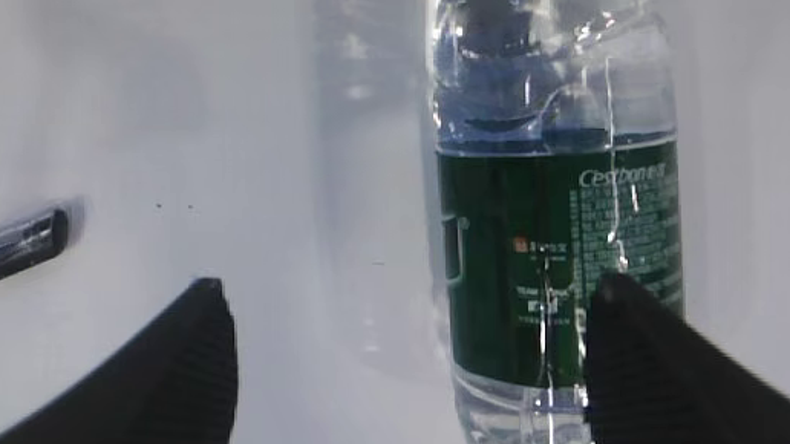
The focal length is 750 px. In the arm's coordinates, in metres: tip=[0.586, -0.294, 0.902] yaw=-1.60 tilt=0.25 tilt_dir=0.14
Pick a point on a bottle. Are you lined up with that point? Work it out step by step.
Bottle: at (553, 91)
Where the gripper would land: (413, 160)
Error right in the image ≈ 0.032 m
Error up in the image ≈ 0.027 m
Image right, in the arm's axes = (cos(yaw), sin(yaw)) = (cos(-1.60), sin(-1.60)) = (-0.029, -1.000)
Image up, in the arm's axes = (-sin(yaw), cos(yaw)) = (1.000, -0.029)
Move = error right · image right + error up · image up = 0.032 · (-0.029, -1.000) + 0.027 · (1.000, -0.029) = (0.026, -0.033) m
Target = tip + move = (0.586, -0.294) + (0.026, -0.033) = (0.612, -0.327) m
Distance to move = √(0.026² + (-0.033)²) = 0.042 m
Lined up (within 0.02 m)? 0.042 ≥ 0.02, so no
